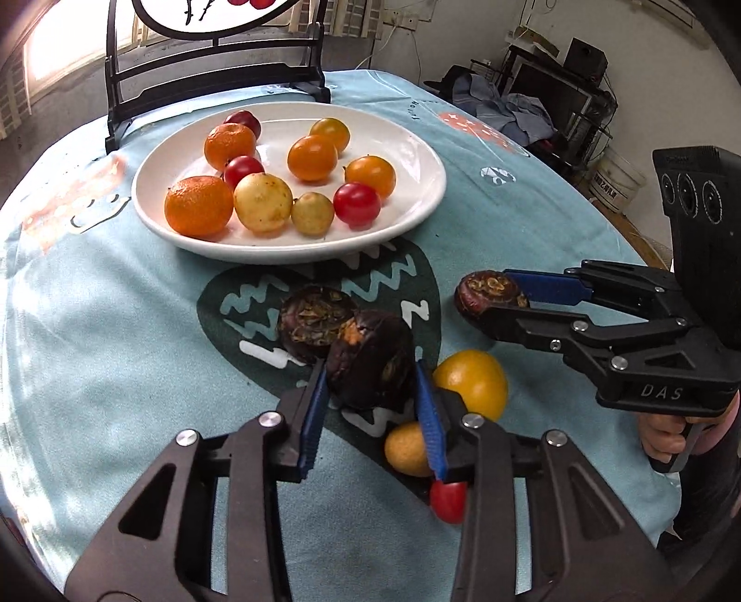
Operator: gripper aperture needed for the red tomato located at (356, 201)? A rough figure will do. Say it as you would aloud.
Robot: Three centimetres.
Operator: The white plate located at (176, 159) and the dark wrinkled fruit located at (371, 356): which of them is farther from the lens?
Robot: The white plate.
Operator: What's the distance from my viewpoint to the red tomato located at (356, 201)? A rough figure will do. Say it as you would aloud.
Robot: Seventeen centimetres.
